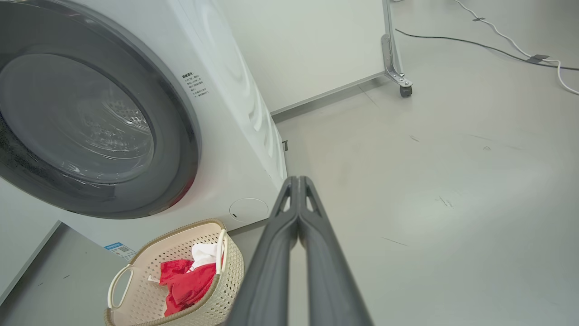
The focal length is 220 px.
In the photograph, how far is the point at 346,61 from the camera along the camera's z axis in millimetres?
970

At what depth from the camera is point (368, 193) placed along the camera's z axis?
649 mm

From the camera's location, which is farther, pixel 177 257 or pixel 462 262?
pixel 177 257

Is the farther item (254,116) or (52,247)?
(52,247)

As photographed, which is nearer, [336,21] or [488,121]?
[488,121]

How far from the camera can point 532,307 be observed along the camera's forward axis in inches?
13.54

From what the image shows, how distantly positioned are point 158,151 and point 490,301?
2.337 feet

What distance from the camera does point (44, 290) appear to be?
2.928ft

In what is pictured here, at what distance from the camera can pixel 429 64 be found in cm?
103.8

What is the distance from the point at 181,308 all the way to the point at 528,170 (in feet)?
2.919

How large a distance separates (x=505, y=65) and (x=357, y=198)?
79.9cm

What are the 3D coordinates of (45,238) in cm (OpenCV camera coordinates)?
(-119.6, 28.0, 102.8)

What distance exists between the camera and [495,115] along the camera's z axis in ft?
2.155

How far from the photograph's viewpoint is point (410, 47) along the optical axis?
4.181 feet

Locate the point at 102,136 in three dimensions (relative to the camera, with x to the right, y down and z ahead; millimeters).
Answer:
(-430, -103, 501)

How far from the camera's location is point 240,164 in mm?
555

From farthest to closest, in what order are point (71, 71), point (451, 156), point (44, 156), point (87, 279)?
point (87, 279), point (451, 156), point (44, 156), point (71, 71)

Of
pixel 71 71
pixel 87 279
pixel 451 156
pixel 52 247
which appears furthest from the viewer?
pixel 52 247

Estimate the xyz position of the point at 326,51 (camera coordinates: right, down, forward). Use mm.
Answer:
(159, -553, 941)

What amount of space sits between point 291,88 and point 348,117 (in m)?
0.301

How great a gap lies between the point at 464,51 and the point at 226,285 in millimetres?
1368

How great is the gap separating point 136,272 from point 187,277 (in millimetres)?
188

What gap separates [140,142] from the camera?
1.677ft
